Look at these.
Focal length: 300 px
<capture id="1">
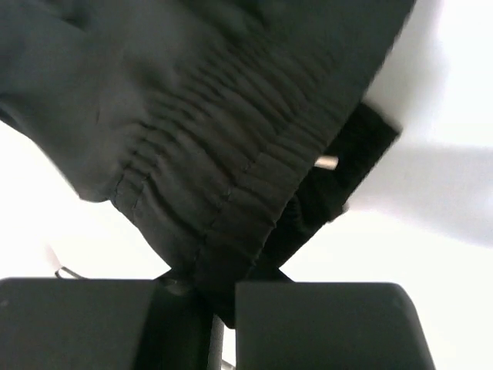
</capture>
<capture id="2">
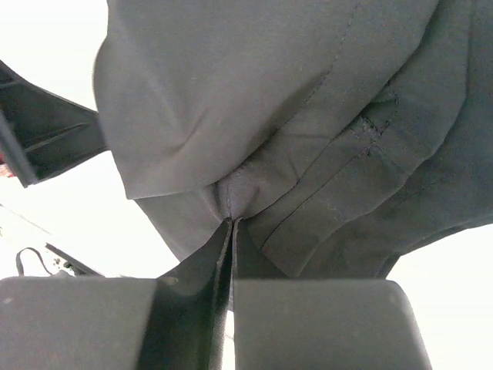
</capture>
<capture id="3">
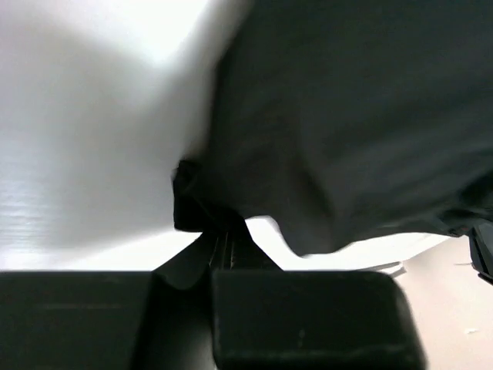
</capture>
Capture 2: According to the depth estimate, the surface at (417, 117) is 11.7 centimeters from the camera.
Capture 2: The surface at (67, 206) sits 46.0 centimeters from the camera.
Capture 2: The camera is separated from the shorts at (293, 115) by 13.6 centimeters.
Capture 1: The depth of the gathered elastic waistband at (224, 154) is 12.1 centimeters.
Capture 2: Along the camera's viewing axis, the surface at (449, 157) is 12.0 centimeters out.
